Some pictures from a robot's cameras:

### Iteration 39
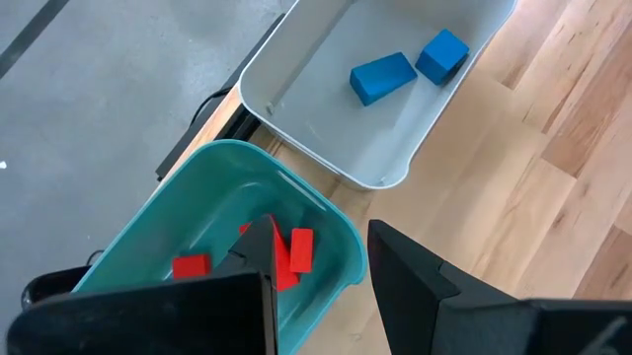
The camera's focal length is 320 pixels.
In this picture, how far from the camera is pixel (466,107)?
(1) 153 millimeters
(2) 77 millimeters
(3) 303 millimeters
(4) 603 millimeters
3
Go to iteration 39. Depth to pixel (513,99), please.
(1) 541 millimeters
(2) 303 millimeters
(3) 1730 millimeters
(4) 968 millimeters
2
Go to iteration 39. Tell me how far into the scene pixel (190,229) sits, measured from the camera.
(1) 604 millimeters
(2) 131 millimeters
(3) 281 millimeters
3

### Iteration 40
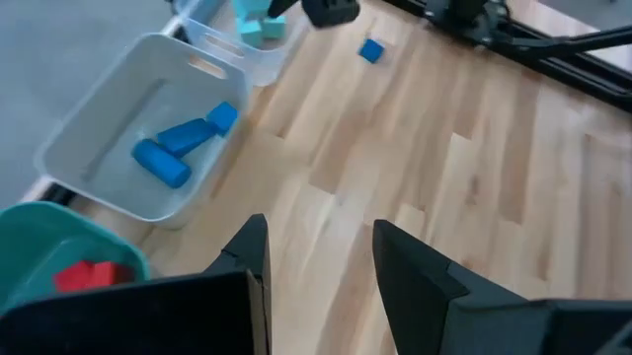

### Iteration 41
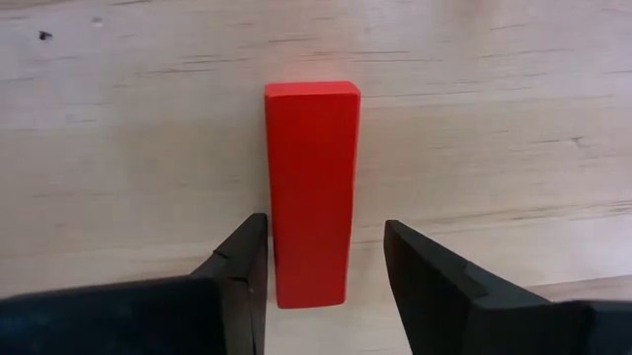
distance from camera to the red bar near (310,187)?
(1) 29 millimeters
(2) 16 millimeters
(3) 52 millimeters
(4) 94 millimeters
4

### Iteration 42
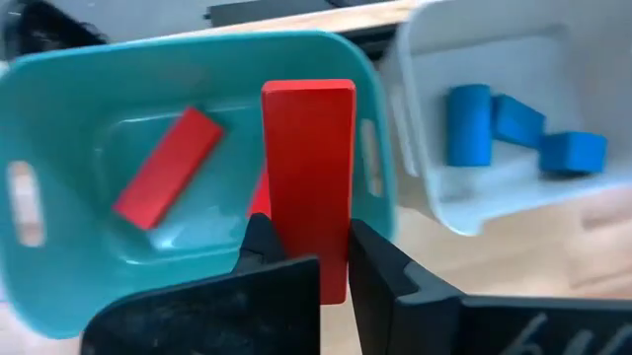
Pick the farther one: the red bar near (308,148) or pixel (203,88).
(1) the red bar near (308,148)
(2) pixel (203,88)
2

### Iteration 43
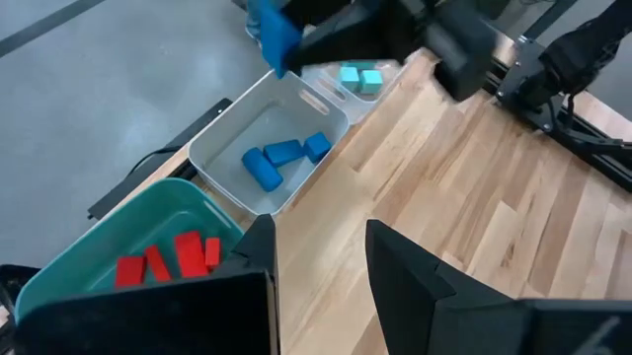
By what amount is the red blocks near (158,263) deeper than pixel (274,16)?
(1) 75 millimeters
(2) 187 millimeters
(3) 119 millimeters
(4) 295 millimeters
2
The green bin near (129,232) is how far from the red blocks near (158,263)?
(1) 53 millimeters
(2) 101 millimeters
1

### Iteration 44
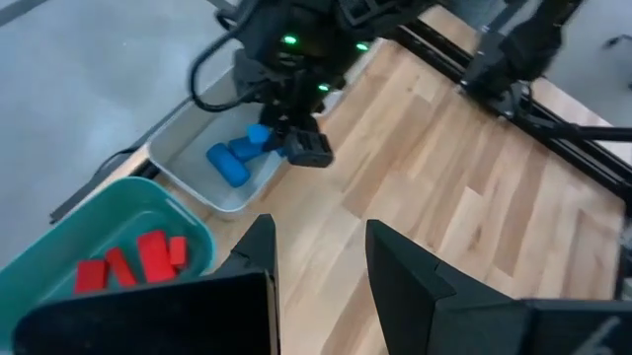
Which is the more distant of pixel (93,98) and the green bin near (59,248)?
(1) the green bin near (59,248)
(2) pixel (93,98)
2
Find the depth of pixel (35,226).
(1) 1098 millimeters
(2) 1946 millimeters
1
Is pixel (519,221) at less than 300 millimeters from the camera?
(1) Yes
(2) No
2
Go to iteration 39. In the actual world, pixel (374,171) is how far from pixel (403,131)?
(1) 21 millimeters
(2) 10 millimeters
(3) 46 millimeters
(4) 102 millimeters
3
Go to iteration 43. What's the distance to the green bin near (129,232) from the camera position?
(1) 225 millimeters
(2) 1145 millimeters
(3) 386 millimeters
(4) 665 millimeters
3
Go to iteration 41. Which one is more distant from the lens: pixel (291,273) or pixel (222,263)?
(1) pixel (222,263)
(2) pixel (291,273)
2
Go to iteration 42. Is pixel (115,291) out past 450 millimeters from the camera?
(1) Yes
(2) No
2
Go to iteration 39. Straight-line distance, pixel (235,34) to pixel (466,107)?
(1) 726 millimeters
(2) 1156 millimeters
2
